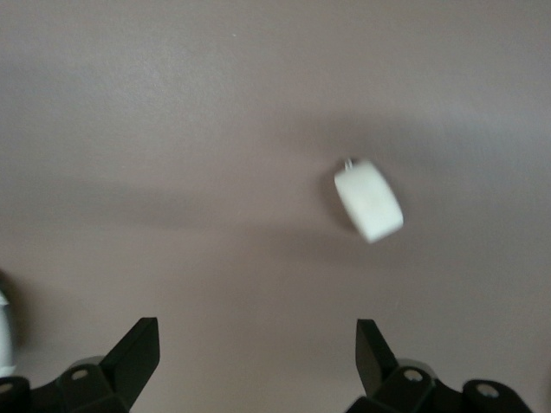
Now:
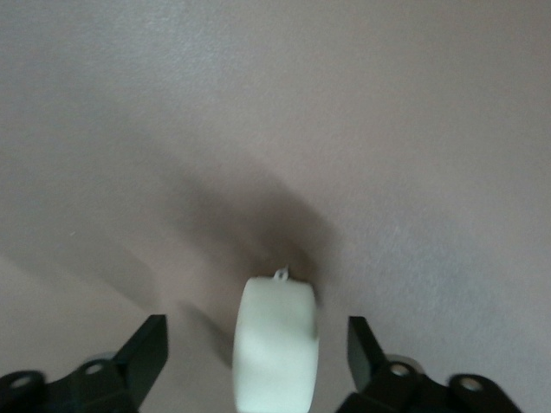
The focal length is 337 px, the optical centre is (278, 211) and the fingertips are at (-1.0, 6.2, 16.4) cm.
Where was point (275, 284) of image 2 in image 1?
[346, 171]
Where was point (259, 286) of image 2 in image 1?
[339, 176]
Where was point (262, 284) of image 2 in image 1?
[340, 175]
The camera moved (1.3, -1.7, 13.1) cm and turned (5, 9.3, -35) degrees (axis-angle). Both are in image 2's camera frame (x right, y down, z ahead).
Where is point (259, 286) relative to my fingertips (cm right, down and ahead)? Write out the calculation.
Match in image 1: (339, 176)
Lens distortion: small
Corrected for the turn = (339, 176) rotated by (-5, -9.3, 35) degrees = (287, 229)
Disparity in y = 229 − 286 = -57 px
Pixels from centre = 229 − 211 = 18 px
Depth = (focal length × move down − pixels from centre × move ahead) ÷ disparity = (337 × (-1.7) − 18 × 13.1) ÷ (-57) = (-572.9 − 235.8) ÷ (-57) = -808.7 ÷ (-57) = 14.2 cm
Right of the camera = (x − centre x) × depth ÷ focal length = (259 − 278) × 14.2 ÷ 337 = -0.8 cm
Down from the camera = (y − centre y) × depth ÷ focal length = (286 − 211) × 14.2 ÷ 337 = 3.2 cm
From the fingertips = (right, down, depth) − fingertips = (-0.8, 3.2, 14.2) − (-1.0, 6.2, 16.4) = (0.2, -3.0, -2.2) cm
Would closing now pinch that exact spot? no
